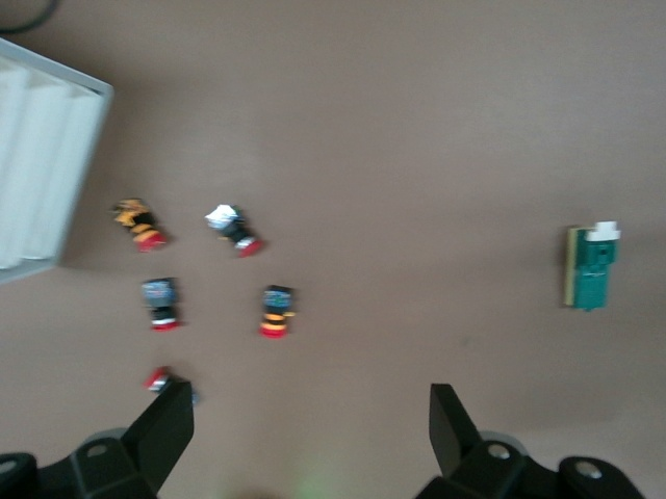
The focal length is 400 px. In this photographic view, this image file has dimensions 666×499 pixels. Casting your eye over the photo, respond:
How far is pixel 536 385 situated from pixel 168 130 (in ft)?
2.30

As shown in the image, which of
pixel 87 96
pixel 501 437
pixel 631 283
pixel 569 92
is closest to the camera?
pixel 87 96

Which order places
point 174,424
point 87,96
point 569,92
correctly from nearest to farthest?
point 174,424 → point 87,96 → point 569,92

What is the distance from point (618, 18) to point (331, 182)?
1.512ft

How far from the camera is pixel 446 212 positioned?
60.7 cm

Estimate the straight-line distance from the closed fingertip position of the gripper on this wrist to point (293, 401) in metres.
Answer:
0.54

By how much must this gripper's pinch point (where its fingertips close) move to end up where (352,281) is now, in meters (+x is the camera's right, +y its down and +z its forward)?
(0.035, -0.020, 0.462)

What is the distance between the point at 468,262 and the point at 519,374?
8.33 inches

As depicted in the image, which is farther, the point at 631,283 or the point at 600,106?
the point at 631,283

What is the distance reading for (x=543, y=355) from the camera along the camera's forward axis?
0.65 m

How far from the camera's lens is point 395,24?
1.830 ft

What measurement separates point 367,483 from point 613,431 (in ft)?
1.40

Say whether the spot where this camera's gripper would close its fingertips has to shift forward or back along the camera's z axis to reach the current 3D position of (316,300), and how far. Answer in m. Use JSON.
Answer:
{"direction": "forward", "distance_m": 0.467}

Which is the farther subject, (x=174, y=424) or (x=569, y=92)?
(x=569, y=92)

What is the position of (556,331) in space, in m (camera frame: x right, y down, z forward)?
(0.354, 0.124, 0.644)

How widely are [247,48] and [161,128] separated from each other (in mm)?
167

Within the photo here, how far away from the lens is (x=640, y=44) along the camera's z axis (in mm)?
566

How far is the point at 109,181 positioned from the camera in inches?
23.41

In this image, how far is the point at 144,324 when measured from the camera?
2.090 feet

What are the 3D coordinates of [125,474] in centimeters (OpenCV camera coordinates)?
(-5.0, 5.3, 9.5)

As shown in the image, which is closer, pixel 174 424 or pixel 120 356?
pixel 174 424

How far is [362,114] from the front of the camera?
0.58m

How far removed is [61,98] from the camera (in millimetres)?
501

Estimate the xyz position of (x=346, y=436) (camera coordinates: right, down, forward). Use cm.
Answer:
(1.6, 30.7, 67.6)

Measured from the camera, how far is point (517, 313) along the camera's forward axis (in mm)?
638

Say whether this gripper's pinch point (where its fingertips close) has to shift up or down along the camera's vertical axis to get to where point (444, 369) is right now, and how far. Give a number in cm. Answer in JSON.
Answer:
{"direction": "down", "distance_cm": 12.6}

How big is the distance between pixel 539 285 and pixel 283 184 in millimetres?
427
